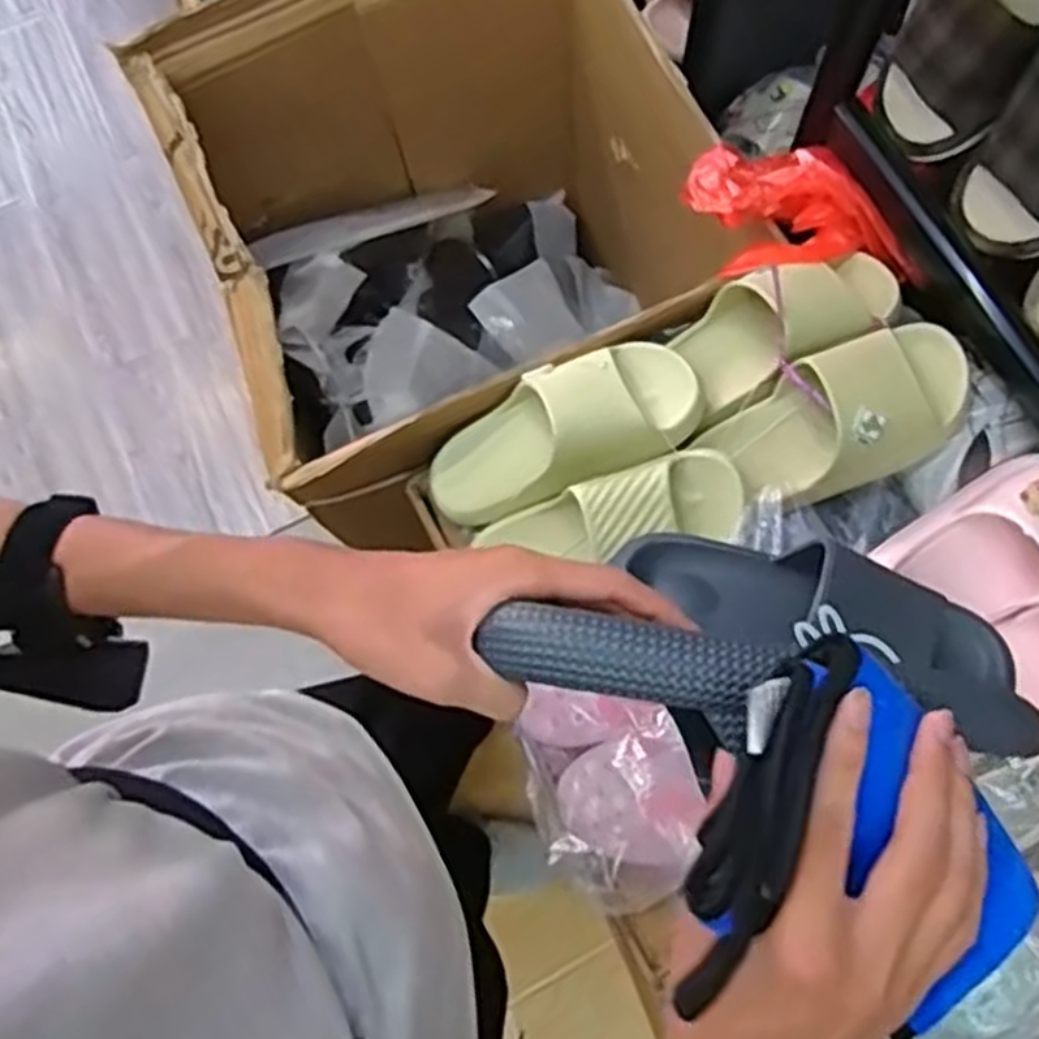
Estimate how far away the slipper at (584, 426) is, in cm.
76.8
